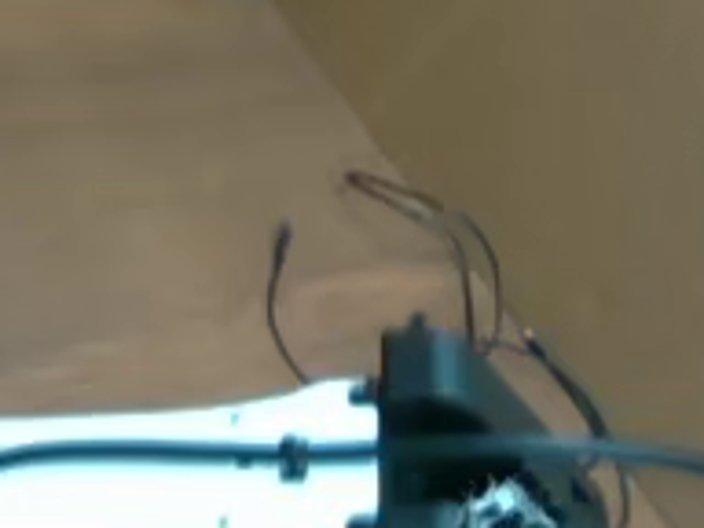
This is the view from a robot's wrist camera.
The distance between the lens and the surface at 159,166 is 99.7 cm.
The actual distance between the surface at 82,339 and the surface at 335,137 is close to 42.7 cm.
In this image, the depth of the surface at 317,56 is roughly 125.3 cm.
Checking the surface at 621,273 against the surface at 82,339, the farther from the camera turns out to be the surface at 621,273.
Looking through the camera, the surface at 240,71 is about 116.0 cm away.
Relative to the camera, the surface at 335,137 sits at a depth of 118.1 cm.
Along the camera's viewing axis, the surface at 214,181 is 103.0 cm out.
